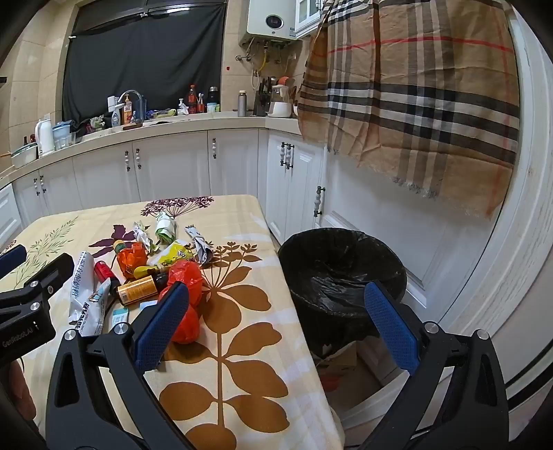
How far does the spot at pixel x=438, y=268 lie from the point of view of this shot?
35.7 centimeters

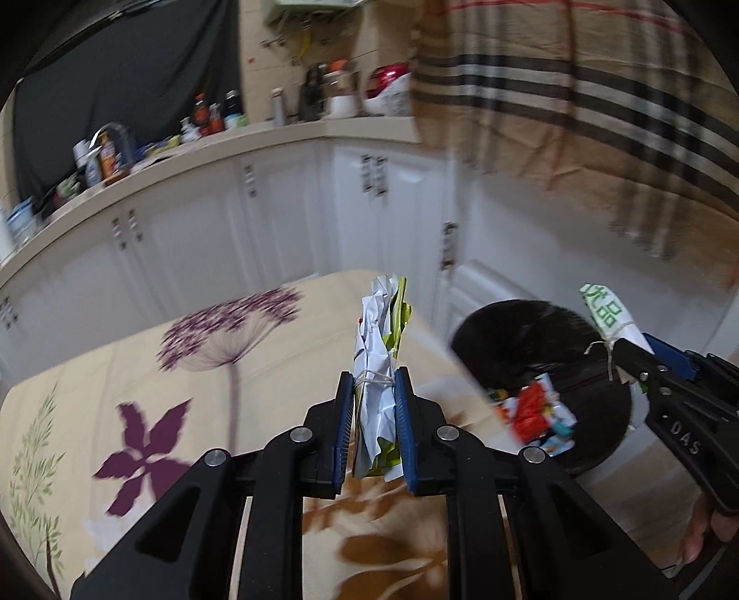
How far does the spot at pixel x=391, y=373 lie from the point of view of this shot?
11.3 centimeters

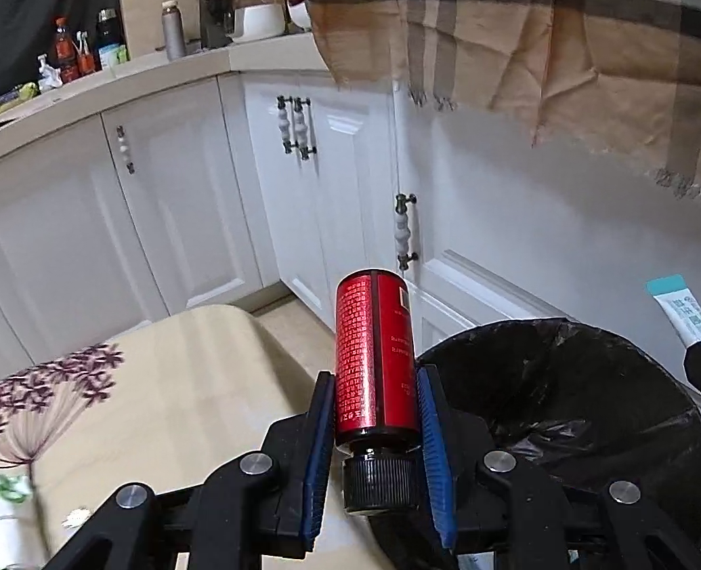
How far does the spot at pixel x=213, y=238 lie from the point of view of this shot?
108.3 centimeters

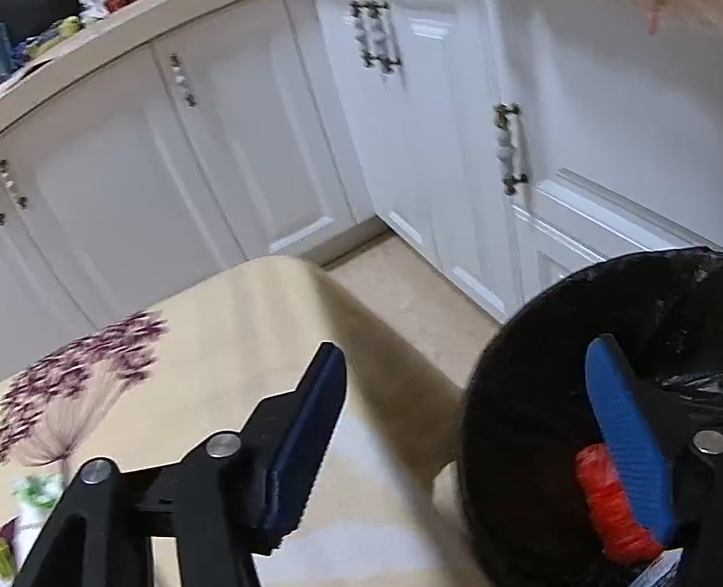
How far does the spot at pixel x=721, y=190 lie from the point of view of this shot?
28.3 centimeters

